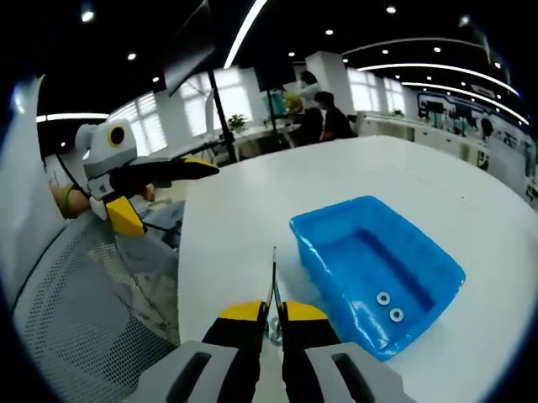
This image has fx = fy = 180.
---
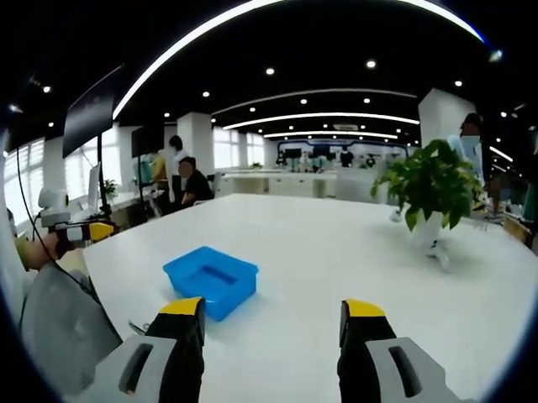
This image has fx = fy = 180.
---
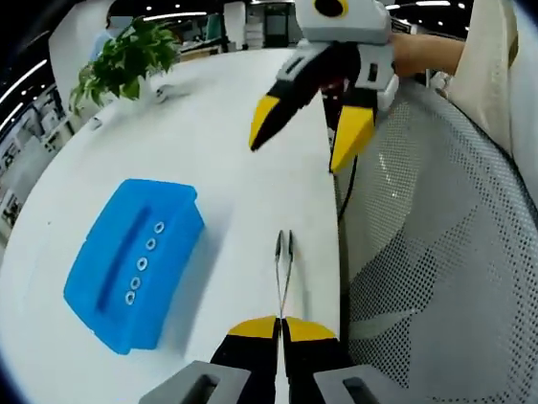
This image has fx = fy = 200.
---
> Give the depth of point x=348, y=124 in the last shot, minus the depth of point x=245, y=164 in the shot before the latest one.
-5.34 m
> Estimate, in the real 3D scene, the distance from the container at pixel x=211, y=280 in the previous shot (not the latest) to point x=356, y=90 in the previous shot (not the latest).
Approximately 4.03 m
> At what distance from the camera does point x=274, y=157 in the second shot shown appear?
Approximately 5.55 m
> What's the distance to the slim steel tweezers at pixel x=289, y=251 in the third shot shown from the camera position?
Approximately 0.19 m
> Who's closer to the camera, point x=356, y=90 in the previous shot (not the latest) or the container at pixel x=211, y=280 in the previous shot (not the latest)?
The container at pixel x=211, y=280 in the previous shot (not the latest)
